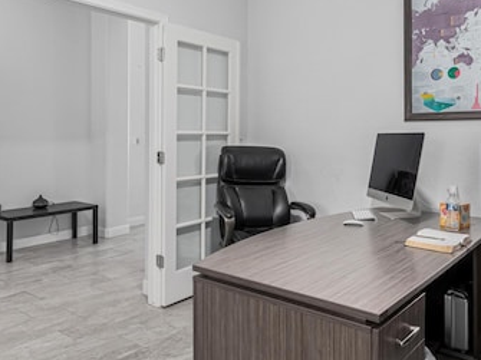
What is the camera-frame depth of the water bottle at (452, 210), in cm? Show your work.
Opposite edges: (453, 185), (453, 229)
Actual span across the line of sight ≈ 22.6 cm
Span in pixels = 229 − 185 = 44 px
Focal length ≈ 450 px
Distance = focal length × actual span / span in pixels = 450 × 22.6 / 44 = 231.1 cm
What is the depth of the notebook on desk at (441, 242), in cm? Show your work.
Opposite edges: (409, 236), (466, 245)
Actual span across the line of sight ≈ 25.4 cm
Span in pixels = √((466 − 409)² + (245 − 236)²) = 58 px
Distance = focal length × actual span / span in pixels = 450 × 25.4 / 58 = 197.1 cm
